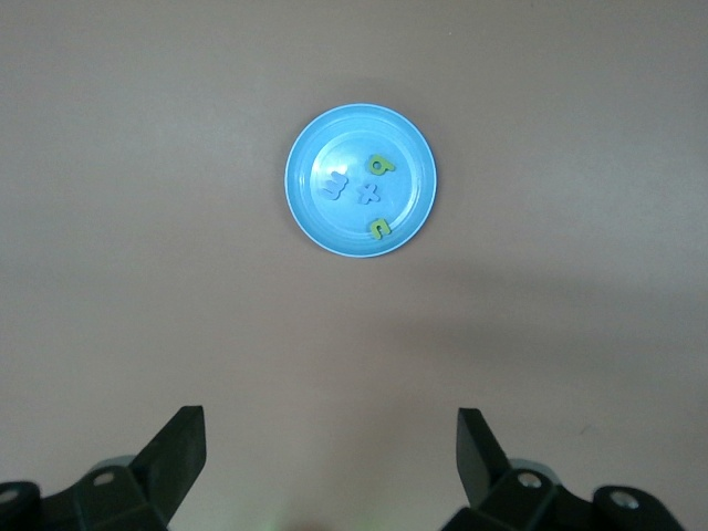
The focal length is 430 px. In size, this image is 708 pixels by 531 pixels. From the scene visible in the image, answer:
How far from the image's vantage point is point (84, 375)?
63.9 cm

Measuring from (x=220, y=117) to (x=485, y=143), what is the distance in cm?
35.9

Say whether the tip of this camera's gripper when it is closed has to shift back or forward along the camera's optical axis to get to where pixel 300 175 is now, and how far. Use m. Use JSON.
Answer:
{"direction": "forward", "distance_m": 0.410}

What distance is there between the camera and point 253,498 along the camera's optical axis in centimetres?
67.0

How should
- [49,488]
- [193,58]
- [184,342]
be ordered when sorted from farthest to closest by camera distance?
[49,488]
[184,342]
[193,58]

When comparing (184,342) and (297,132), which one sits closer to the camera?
(297,132)

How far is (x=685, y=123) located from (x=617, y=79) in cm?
11.1

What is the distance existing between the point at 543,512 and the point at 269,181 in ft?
1.81

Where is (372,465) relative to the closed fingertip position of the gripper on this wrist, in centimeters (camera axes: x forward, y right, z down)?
(49.4, 3.3, 23.8)

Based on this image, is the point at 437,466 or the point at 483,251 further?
the point at 437,466

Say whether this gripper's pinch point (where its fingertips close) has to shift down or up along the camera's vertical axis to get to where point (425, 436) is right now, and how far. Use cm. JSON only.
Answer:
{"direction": "down", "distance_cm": 19.0}

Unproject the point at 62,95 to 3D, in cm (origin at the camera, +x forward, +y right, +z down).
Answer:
(57.4, -39.8, -23.6)

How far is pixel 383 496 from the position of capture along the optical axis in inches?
26.24

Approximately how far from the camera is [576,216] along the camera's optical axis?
1.943ft

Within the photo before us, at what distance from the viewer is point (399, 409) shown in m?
0.64

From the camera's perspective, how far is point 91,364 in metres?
0.64

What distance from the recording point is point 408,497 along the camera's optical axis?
66.6cm

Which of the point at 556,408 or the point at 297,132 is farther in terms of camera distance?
the point at 556,408

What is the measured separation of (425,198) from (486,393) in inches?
11.93

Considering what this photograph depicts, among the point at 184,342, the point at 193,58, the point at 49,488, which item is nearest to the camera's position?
the point at 193,58

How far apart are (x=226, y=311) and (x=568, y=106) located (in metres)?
0.55

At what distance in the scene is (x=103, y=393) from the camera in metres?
0.64

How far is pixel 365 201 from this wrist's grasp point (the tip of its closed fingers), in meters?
0.45

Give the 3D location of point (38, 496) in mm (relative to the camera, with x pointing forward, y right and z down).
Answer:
(103, -77, 55)

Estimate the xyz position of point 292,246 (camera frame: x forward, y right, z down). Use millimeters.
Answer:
(604, -91, -34)

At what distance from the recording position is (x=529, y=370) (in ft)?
2.06

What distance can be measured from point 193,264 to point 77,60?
308 millimetres
